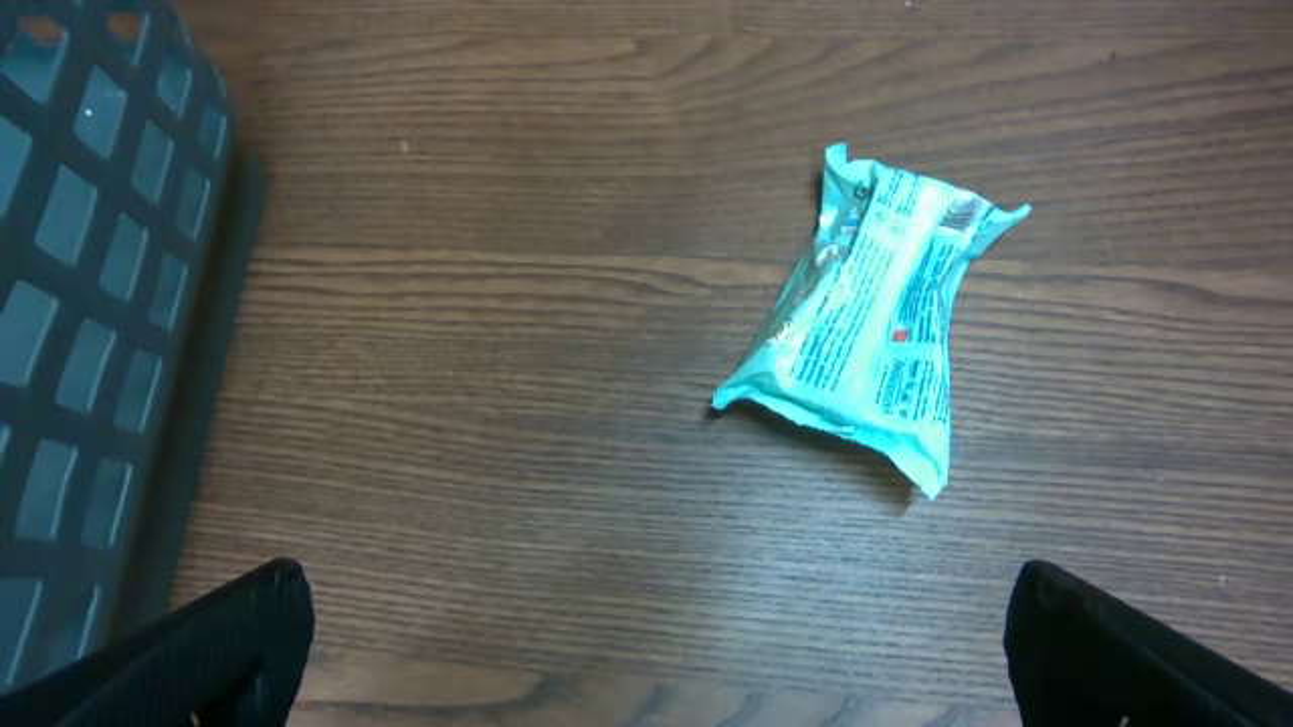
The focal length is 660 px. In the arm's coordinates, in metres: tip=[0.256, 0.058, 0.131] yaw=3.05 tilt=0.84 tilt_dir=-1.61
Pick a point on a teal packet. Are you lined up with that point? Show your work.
Teal packet: pixel (845, 370)
Spot straight below the gripper: (671, 616)
Gap right in the image ≈ 0.059 m
Gap up in the image ≈ 0.077 m
Image right, in the arm's axes = (cos(yaw), sin(yaw)) = (cos(3.05), sin(3.05)) = (-0.996, 0.091)
Image up, in the arm's axes = (-sin(yaw), cos(yaw)) = (-0.091, -0.996)
Move = gap right × image right + gap up × image up = 0.059 × (-0.996, 0.091) + 0.077 × (-0.091, -0.996) = (-0.066, -0.071) m
Target = tip + move = (0.256, 0.058) + (-0.066, -0.071) = (0.190, -0.013) m
Distance to move = √((-0.066)² + (-0.071)²) = 0.097 m
Lined up (within 0.02 m)? 0.097 ≥ 0.02, so no
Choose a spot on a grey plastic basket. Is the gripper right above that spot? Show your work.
Grey plastic basket: pixel (118, 170)
Spot straight below the gripper: (671, 616)
Gap right in the image ≈ -0.166 m
Gap up in the image ≈ 0.124 m
Image right, in the arm's axes = (cos(yaw), sin(yaw)) = (cos(3.05), sin(3.05)) = (-0.996, 0.091)
Image up, in the arm's axes = (-sin(yaw), cos(yaw)) = (-0.091, -0.996)
Move = gap right × image right + gap up × image up = -0.166 × (-0.996, 0.091) + 0.124 × (-0.091, -0.996) = (0.154, -0.139) m
Target = tip + move = (0.256, 0.058) + (0.154, -0.139) = (0.410, -0.081) m
Distance to move = √(0.154² + (-0.139)²) = 0.207 m
Lined up (within 0.02 m)? 0.207 ≥ 0.02, so no
